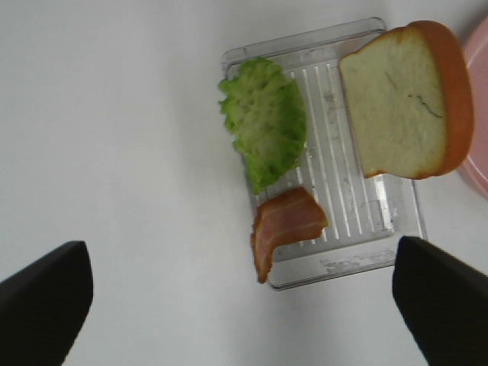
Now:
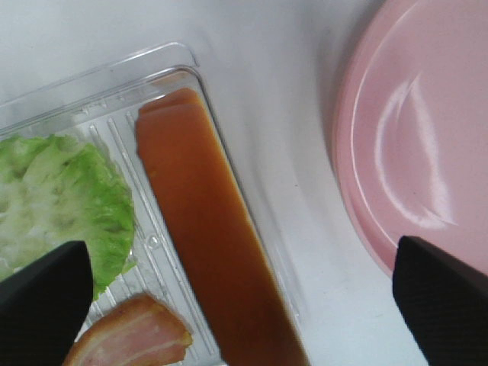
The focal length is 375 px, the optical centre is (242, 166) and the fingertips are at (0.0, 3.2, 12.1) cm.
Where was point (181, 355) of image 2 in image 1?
[319, 233]
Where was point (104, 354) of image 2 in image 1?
[270, 223]
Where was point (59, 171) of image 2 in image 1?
[276, 92]
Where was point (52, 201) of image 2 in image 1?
[268, 111]
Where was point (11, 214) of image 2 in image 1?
[252, 109]
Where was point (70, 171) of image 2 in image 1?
[281, 94]
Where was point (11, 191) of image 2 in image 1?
[257, 95]
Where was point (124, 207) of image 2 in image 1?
[301, 126]
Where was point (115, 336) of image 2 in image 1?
[277, 213]
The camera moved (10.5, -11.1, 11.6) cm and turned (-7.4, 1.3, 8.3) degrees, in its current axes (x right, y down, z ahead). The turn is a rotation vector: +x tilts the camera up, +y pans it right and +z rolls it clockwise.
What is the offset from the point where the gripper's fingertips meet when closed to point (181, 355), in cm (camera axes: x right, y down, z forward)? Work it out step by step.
Match in image 1: (319, 233)
Lens distortion: small
Corrected for the turn = (319, 233) rotated by (7.4, -1.3, -8.3) degrees = (315, 173)
Disparity in y = 173 - 355 = -182 px
Pixels from centre = 173 - 166 = 7 px
Depth = (focal length · move down - pixels from centre · move ahead) / disparity = (375 · (-11.1) - 7 · 11.6) / (-182) = (-4162.5 - 81.2) / (-182) = -4243.7 / (-182) = 23.3 cm
Right of the camera ≈ -3.7 cm
Down from the camera ≈ 11.6 cm
Offset = (right, down, depth) - fingertips = (-3.7, 11.6, 23.3) - (0.0, 3.2, 12.1) = (-3.7, 8.4, 11.2) cm
Between the fingers? no
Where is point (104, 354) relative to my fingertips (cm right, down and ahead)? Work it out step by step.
Match in image 1: (270, 223)
Lens distortion: small
Corrected for the turn = (270, 223) rotated by (7.4, -1.3, -8.3) degrees = (266, 170)
Disparity in y = 170 - 354 = -184 px
Pixels from centre = 170 - 166 = 4 px
Depth = (focal length · move down - pixels from centre · move ahead) / disparity = (375 · (-11.1) - 4 · 11.6) / (-184) = (-4162.5 - 46.4) / (-184) = -4208.9 / (-184) = 22.9 cm
Right of the camera ≈ -8.3 cm
Down from the camera ≈ 11.3 cm
Offset = (right, down, depth) - fingertips = (-8.3, 11.3, 22.9) - (0.0, 3.2, 12.1) = (-8.3, 8.1, 10.8) cm
Between the fingers? no
